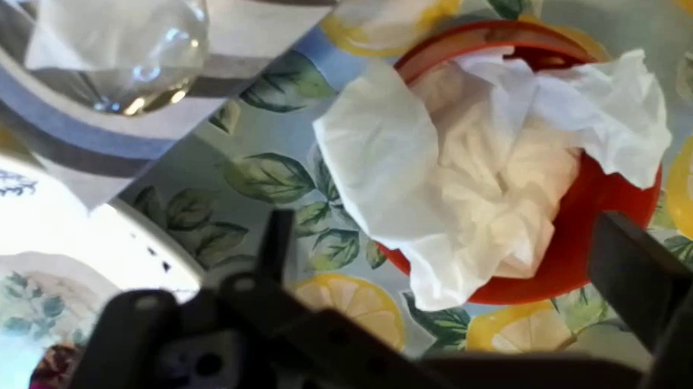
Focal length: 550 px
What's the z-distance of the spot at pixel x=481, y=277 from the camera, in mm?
236
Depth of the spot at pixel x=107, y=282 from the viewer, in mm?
351
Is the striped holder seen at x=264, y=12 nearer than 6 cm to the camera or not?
No
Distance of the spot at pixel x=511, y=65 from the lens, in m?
0.217
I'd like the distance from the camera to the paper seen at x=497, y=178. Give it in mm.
253
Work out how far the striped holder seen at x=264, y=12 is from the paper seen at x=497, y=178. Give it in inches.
5.7
